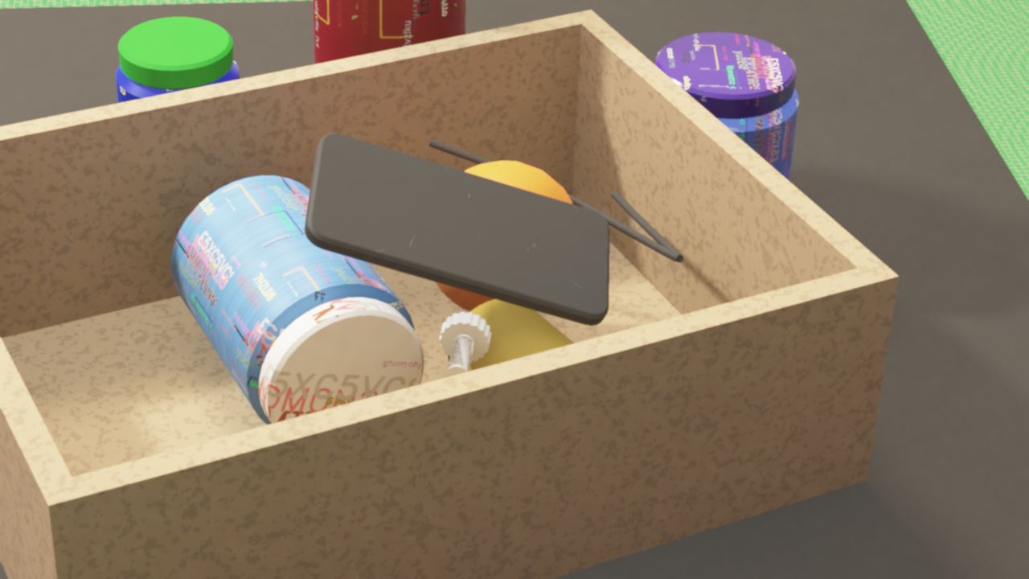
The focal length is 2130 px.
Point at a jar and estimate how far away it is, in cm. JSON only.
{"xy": [289, 304], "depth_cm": 100.6}
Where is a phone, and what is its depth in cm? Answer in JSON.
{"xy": [458, 229], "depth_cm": 101.7}
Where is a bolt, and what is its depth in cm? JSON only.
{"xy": [464, 341], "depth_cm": 101.0}
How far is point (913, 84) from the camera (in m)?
1.39
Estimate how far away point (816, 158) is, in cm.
131.0
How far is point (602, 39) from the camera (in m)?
1.17
